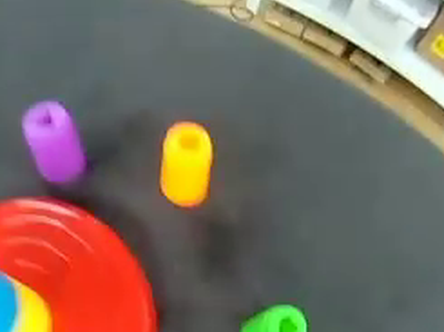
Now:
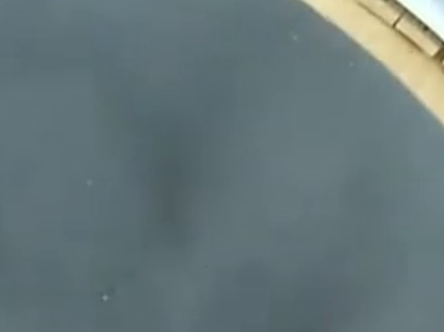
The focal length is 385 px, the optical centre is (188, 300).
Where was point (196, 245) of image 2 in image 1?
[74, 86]
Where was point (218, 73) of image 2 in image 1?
[90, 24]
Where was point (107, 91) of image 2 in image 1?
[34, 40]
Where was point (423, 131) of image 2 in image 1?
[213, 27]
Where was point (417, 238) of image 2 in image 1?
[208, 68]
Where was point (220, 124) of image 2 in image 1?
[89, 42]
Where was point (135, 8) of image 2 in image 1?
[49, 7]
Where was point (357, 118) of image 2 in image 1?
[167, 28]
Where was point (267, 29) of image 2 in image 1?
[118, 3]
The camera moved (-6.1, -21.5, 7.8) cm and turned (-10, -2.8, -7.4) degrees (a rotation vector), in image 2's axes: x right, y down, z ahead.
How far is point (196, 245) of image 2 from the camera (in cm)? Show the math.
Same point in image 1: (74, 86)
Lens distortion: too large to triangulate
Estimated depth ≈ 17.1 cm
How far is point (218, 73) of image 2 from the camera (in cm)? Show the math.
Same point in image 1: (90, 24)
Lens distortion: too large to triangulate
Estimated depth ≈ 17.5 cm
